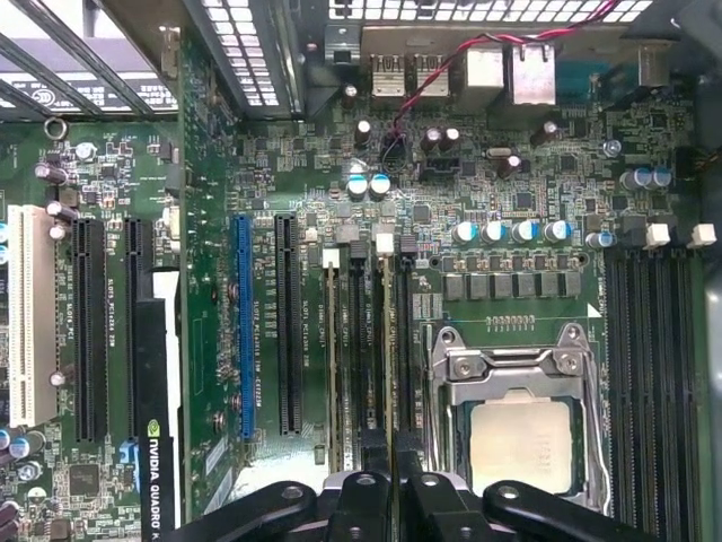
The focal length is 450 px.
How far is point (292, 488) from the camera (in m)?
0.106
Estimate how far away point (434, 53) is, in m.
0.175
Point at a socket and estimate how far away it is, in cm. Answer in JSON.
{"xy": [519, 435], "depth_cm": 18.7}
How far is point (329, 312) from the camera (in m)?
0.186
